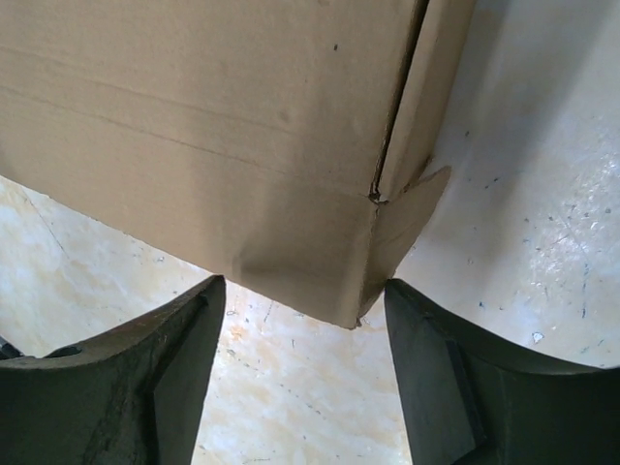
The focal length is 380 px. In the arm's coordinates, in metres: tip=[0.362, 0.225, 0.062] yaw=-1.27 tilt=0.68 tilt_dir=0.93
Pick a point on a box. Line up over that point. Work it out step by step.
Box: at (253, 136)
Where the gripper would land: (300, 287)
Gap right in the picture ≈ -0.008 m
Gap up in the picture ≈ 0.058 m
Picture right, in the arm's axes = (cos(yaw), sin(yaw)) = (cos(-1.27), sin(-1.27)) = (0.296, -0.955)
Picture up, in the arm's axes = (-sin(yaw), cos(yaw)) = (0.955, 0.296)
Move = gap right × picture right + gap up × picture up = -0.008 × (0.296, -0.955) + 0.058 × (0.955, 0.296) = (0.053, 0.025) m
New position = tip + move = (0.362, 0.225) + (0.053, 0.025) = (0.415, 0.250) m
Length of the move = √(0.053² + 0.025²) = 0.059 m
Already lined up (within 0.02 m)? 0.059 ≥ 0.02, so no
